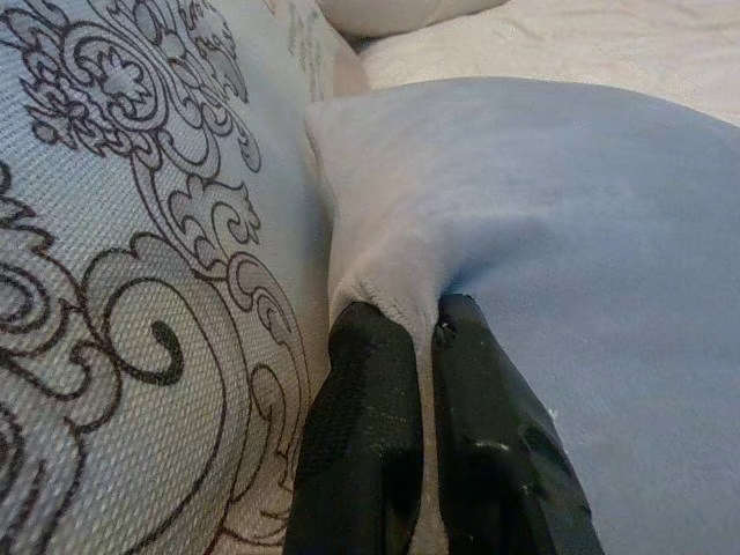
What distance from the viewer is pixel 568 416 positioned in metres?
0.091

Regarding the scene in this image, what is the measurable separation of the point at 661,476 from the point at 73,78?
0.146 metres

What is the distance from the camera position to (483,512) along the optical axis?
6.2 centimetres

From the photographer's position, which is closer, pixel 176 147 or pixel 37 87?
pixel 37 87

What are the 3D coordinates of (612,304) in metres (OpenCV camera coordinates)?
(0.054, 0.005, 0.108)

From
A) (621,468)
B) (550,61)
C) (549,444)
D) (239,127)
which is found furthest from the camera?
(550,61)

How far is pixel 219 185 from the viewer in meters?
0.144

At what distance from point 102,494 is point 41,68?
0.287 feet

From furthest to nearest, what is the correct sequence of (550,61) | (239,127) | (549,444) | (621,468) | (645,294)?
(550,61) > (239,127) > (645,294) > (621,468) > (549,444)

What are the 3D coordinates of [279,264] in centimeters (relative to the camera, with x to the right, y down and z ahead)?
(-3.0, -0.6, 15.8)

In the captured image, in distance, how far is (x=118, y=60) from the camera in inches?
4.93

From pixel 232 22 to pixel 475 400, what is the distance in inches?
9.72

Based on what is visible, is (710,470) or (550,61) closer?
(710,470)

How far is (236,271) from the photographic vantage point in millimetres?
131

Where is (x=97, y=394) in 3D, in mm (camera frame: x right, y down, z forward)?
(-45, 19, 79)

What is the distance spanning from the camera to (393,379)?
6.9 cm

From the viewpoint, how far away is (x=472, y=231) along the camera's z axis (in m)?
0.102

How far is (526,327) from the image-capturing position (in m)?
0.102

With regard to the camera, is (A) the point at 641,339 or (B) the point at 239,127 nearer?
(A) the point at 641,339

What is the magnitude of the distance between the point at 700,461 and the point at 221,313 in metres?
0.102

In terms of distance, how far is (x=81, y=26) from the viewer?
118 millimetres

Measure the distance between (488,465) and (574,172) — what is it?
0.317ft

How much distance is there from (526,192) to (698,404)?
0.058 meters
